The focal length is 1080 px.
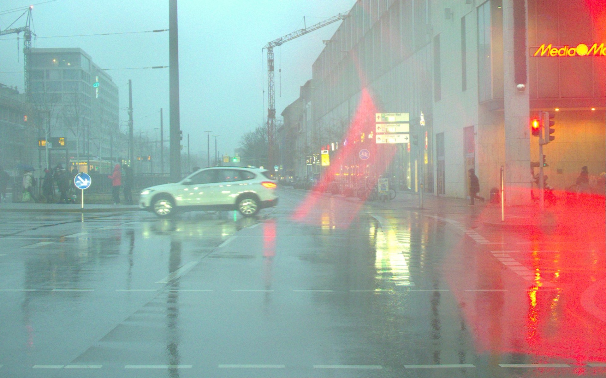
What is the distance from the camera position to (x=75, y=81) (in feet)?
128

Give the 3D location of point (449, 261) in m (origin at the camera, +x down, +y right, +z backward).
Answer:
(3.95, 7.76, -56.46)

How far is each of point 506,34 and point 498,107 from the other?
27.0ft

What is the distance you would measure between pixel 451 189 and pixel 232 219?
24.7 metres

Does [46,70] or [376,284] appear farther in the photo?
[376,284]

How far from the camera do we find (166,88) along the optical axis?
130 ft

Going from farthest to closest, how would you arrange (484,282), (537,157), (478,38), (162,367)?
1. (478,38)
2. (484,282)
3. (537,157)
4. (162,367)

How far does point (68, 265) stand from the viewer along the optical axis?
1541 inches

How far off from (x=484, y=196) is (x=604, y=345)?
37.6 m

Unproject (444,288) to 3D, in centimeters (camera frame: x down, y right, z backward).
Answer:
(537, 753, -5653)

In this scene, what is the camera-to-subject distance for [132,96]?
130 feet

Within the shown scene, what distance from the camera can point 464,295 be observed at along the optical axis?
56.2 meters

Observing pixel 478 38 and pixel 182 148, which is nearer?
pixel 182 148

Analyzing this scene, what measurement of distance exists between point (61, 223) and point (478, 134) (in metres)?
25.2

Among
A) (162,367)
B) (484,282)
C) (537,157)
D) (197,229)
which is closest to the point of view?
(162,367)

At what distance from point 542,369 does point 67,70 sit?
109ft

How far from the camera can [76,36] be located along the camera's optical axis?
3894 centimetres

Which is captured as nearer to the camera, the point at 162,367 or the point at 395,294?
the point at 162,367

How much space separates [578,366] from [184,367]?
3.03 metres

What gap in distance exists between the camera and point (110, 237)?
39.5 m

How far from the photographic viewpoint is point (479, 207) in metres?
56.4

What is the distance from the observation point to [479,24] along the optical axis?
172ft

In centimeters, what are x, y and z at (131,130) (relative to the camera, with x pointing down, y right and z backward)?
(-199, -617, -3941)
